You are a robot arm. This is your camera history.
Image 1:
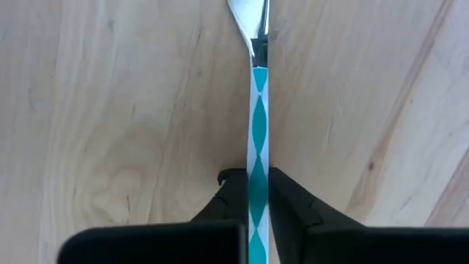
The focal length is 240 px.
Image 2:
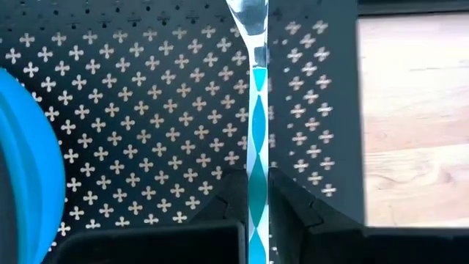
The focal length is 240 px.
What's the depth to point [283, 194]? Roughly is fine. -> About 3 in
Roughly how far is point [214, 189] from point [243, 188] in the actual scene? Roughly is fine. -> About 2 in
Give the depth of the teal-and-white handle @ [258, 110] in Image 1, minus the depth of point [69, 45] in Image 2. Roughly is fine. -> -1 in
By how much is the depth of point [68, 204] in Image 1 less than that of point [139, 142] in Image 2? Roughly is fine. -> 1 in
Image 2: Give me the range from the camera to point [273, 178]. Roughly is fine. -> About 4 in
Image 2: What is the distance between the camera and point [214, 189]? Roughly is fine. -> About 5 in
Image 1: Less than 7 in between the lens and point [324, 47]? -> Yes
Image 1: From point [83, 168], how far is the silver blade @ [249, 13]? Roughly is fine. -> About 4 in
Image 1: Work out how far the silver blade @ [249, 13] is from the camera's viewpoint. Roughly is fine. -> About 3 in
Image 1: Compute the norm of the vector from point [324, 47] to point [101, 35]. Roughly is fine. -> About 3 in
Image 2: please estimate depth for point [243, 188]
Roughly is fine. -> About 3 in
